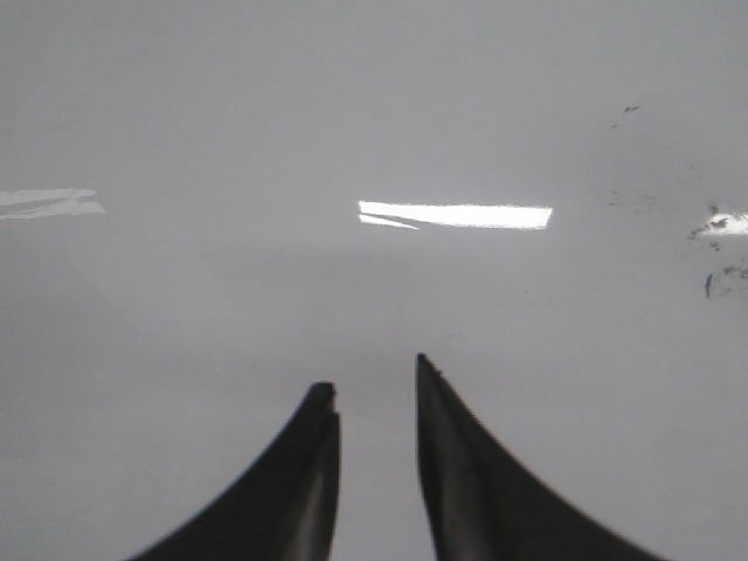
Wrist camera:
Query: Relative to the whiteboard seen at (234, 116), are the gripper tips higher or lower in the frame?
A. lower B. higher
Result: A. lower
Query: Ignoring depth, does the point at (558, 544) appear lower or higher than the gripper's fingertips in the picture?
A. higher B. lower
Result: B. lower
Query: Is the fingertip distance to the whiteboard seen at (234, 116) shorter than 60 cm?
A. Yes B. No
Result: A. Yes
